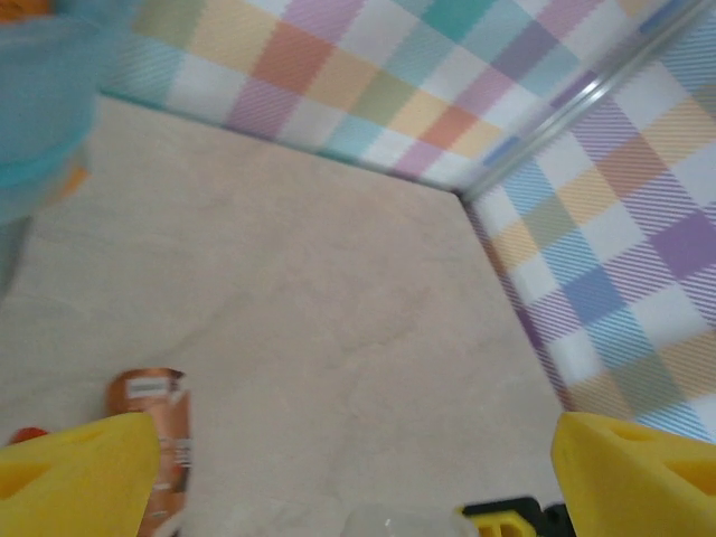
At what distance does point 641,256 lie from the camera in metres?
0.78

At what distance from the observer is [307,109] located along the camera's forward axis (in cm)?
67.9

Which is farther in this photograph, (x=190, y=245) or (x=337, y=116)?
(x=337, y=116)

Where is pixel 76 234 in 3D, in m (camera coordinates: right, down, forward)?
(-0.262, -0.034, 0.415)

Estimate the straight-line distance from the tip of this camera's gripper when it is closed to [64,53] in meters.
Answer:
0.17

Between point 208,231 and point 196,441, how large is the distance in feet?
0.78

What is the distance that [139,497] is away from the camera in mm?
86

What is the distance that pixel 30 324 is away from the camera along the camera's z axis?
35.3cm

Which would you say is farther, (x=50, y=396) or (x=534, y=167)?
(x=534, y=167)

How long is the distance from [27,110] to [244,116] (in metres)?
0.52

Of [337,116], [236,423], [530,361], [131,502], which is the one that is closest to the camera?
[131,502]

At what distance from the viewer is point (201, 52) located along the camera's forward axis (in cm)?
54.6

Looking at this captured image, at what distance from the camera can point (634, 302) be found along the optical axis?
77.8cm

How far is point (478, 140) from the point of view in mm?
889

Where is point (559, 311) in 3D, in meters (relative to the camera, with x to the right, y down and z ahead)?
(0.418, 0.083, 0.877)

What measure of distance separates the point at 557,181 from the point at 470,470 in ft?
2.02

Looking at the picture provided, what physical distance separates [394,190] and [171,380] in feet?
1.94

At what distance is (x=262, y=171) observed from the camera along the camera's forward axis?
0.63 metres

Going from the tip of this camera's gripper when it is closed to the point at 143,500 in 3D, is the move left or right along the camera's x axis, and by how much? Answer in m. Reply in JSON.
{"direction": "left", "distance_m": 0.043}

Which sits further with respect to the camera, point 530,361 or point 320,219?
point 530,361

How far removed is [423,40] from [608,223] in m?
0.49

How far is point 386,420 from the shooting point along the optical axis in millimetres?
524

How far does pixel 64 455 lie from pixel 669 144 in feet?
3.09

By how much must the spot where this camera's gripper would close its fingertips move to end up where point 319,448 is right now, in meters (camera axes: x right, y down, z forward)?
(-0.034, 0.148, 0.359)

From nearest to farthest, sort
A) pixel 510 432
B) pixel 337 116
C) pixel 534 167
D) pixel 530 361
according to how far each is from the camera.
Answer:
pixel 510 432 < pixel 337 116 < pixel 530 361 < pixel 534 167

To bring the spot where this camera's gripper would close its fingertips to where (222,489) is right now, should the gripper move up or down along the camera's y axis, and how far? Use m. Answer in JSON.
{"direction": "down", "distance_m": 0.153}

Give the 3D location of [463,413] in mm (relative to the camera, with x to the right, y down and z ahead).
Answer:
(157, 201, 615)
